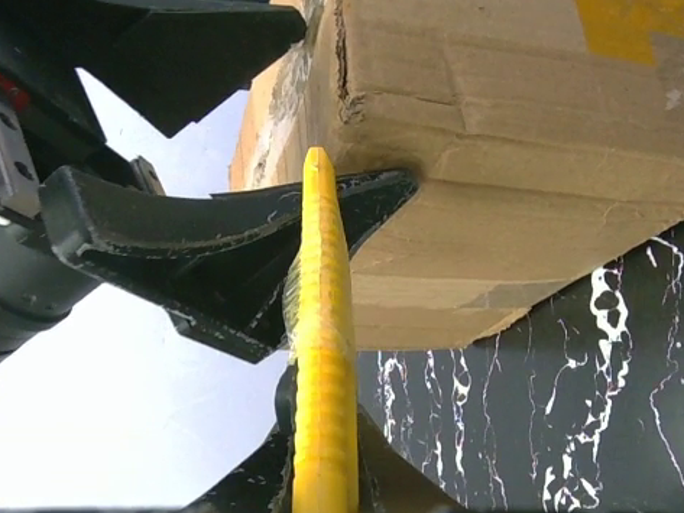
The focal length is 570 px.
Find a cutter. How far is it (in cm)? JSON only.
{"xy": [326, 351], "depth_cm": 9.9}
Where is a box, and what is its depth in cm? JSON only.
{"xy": [515, 133], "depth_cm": 18.7}
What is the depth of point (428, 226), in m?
0.23
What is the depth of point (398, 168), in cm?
19.2
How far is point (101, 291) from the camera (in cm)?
78.8
